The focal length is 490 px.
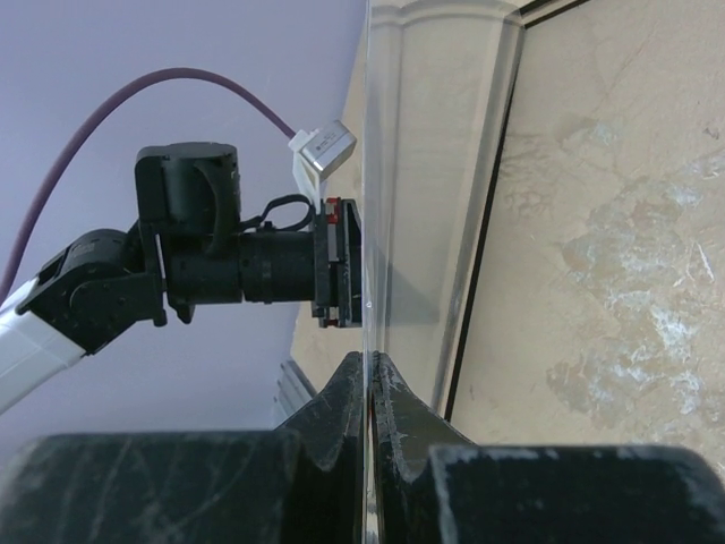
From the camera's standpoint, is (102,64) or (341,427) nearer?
(341,427)

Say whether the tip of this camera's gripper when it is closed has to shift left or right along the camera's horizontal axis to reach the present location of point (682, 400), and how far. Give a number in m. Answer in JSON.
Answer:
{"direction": "right", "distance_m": 0.160}

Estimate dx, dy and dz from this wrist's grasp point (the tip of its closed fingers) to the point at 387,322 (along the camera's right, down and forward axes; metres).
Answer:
(0.020, 0.016, 0.280)

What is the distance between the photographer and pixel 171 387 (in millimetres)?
751

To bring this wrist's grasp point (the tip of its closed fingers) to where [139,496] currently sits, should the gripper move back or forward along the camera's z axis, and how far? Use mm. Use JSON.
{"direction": "back", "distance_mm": 117}

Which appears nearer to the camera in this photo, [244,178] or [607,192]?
[607,192]

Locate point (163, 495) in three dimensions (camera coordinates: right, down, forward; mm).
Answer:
(-13, 14, 31)

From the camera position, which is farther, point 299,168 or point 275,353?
point 275,353

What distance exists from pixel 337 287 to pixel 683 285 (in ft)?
0.717

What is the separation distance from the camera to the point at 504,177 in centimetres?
39.1

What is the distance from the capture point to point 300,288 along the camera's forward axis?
0.359 m

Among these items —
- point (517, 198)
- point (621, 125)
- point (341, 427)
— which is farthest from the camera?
point (517, 198)

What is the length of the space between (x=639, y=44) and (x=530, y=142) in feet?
0.311

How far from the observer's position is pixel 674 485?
0.031 meters

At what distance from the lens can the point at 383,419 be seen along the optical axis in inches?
3.59

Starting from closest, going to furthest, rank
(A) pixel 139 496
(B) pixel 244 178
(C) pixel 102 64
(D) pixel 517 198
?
(A) pixel 139 496 < (D) pixel 517 198 < (C) pixel 102 64 < (B) pixel 244 178

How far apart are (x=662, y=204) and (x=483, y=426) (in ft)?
0.659

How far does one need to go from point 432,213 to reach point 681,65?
0.743 ft

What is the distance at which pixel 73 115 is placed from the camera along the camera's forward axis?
622mm

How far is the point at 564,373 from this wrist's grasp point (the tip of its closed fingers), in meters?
0.210

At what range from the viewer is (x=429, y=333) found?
0.438 meters

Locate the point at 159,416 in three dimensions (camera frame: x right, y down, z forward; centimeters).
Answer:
(-31.0, 22.1, 75.4)

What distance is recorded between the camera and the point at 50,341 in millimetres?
336

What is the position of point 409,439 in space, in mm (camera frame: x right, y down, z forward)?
(8, 27, 80)

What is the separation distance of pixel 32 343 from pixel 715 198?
1.382ft

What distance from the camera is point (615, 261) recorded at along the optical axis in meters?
0.289

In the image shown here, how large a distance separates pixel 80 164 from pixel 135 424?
0.381 meters
